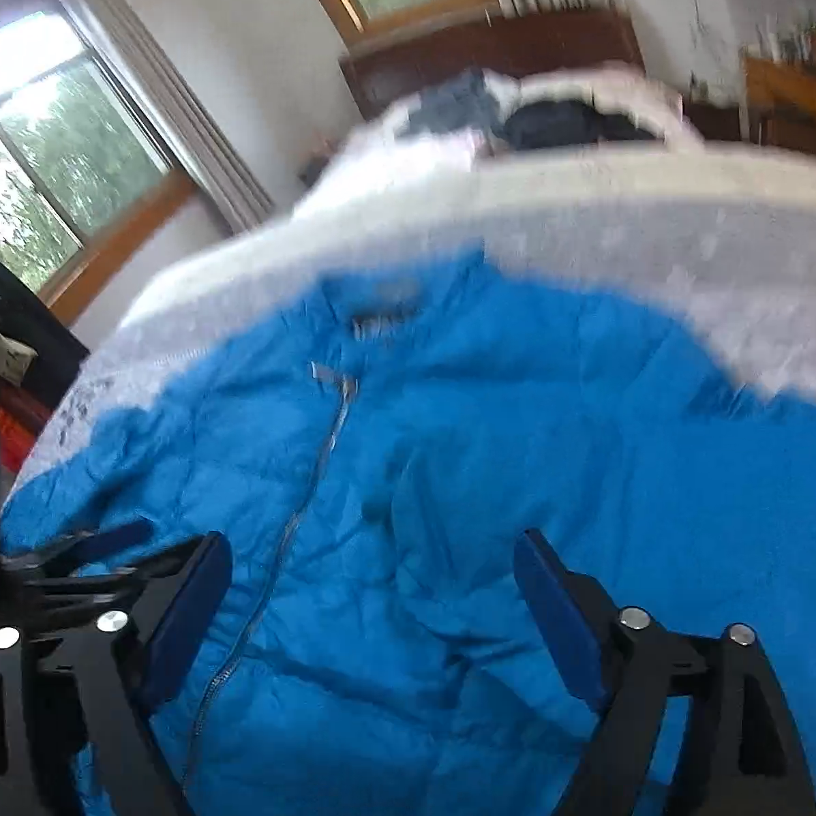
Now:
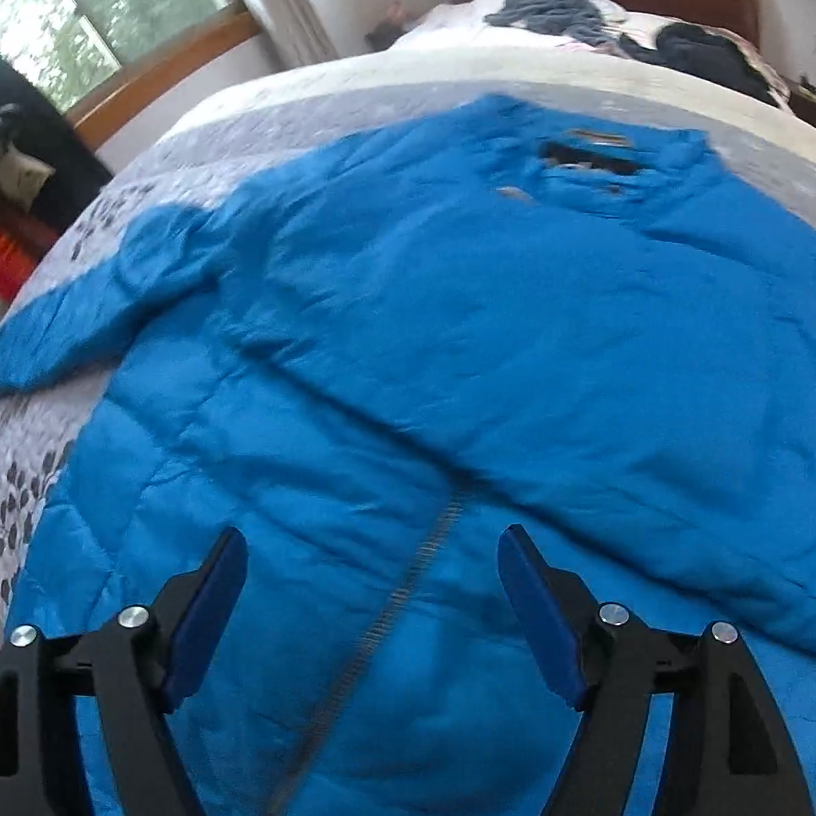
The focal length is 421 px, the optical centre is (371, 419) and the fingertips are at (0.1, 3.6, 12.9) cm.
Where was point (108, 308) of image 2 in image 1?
[85, 493]
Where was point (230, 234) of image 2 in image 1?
[152, 437]
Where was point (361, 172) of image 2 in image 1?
[231, 376]
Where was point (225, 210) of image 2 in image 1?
[150, 416]
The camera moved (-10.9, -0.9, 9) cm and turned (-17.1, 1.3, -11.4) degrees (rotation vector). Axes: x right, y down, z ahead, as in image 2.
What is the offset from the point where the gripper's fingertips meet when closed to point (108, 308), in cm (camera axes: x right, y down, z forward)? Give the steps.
In image 1: (85, 493)
Lens distortion: too large to triangulate
Depth by eye ≈ 26.4 cm
Right of the camera ≈ -19.9 cm
Down from the camera ≈ -8.4 cm
From the fingertips = (right, down, depth) - fingertips = (-19.9, -8.4, 26.4) - (0.1, 3.6, 12.9) = (-20.0, -12.0, 13.5) cm
If I closed now, would that point be between the fingertips? no
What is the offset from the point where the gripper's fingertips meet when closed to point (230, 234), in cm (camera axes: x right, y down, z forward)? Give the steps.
In image 1: (152, 437)
Lens distortion: too large to triangulate
Depth by eye ≈ 23.7 cm
Right of the camera ≈ -8.9 cm
Down from the camera ≈ -11.7 cm
From the fingertips = (right, down, depth) - fingertips = (-8.9, -11.7, 23.7) - (0.1, 3.6, 12.9) = (-9.0, -15.3, 10.8) cm
If I closed now, would that point be between the fingertips? no
